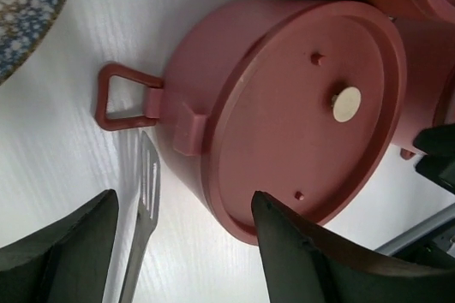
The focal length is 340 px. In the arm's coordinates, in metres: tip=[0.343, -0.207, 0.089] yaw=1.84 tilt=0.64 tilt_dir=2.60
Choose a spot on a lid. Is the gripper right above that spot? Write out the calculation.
Lid: at (302, 131)
Going straight down, the gripper lands at: (129, 140)
Offset right in the image ≈ 0.081 m
Offset up in the image ≈ 0.014 m
Image right, in the arm's axes = (cos(yaw), sin(yaw)) = (cos(1.84), sin(1.84)) = (-0.266, 0.964)
Image up, in the arm's axes = (-sin(yaw), cos(yaw)) = (-0.964, -0.266)
Move = offset right × image right + offset up × image up = 0.081 × (-0.266, 0.964) + 0.014 × (-0.964, -0.266) = (-0.035, 0.074) m
Goal = tip + move = (0.343, -0.207) + (-0.035, 0.074) = (0.308, -0.133) m
Distance to move = √((-0.035)² + 0.074²) = 0.082 m
Lined up (within 0.02 m)? 0.082 ≥ 0.02, so no
